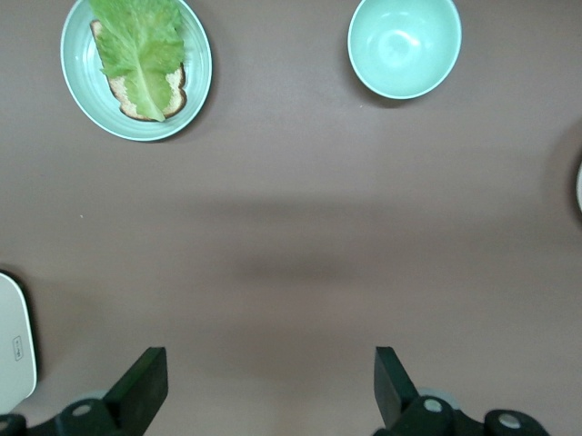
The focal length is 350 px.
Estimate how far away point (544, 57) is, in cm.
46.6
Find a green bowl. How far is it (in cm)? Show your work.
Location: (403, 41)
Edges: (348, 49), (459, 49)
Apparent size = 459 - 348 = 111 px
Actual size ≈ 13.1 cm
Depth = focal length × actual size / apparent size = 350 × 13.1 / 111 = 41.3 cm
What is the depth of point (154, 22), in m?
0.443
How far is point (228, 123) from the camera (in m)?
0.497
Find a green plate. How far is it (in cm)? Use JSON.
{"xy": [82, 65], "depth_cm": 47.6}
